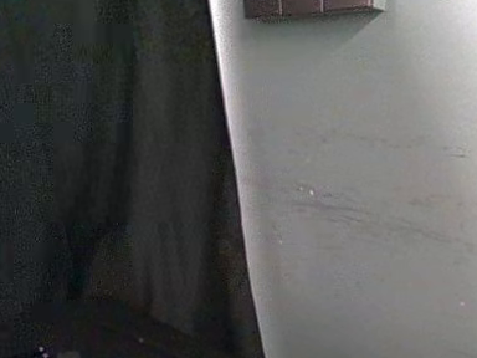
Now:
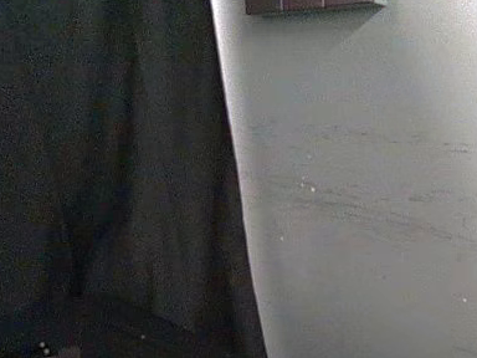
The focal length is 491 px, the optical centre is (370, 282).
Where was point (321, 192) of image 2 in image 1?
[319, 195]
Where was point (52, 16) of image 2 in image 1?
[52, 20]
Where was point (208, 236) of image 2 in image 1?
[206, 239]
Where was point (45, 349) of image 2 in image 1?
[44, 354]
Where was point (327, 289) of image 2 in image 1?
[325, 292]
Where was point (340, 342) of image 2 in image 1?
[339, 345]
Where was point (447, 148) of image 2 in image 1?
[446, 152]
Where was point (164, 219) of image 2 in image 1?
[163, 222]
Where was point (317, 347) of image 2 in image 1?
[315, 350]
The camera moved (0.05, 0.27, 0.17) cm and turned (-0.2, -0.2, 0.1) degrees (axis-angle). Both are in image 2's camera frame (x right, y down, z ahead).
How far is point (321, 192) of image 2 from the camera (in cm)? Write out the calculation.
In image 1: (319, 195)
Lens distortion: small
With the camera's turn undone = (319, 195) rotated by (0.2, 0.2, -0.1) degrees = (321, 193)
Parallax in y = 193 - 192 = 1 px, too small to triangulate
Depth by eye: about 89.7 cm
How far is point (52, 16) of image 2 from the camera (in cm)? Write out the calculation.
In image 1: (52, 20)
Lens distortion: small
With the camera's turn undone = (52, 20) rotated by (0.2, 0.2, -0.1) degrees = (53, 19)
Parallax in y = 19 - 16 = 3 px, too small to triangulate
Depth by eye: about 74.3 cm
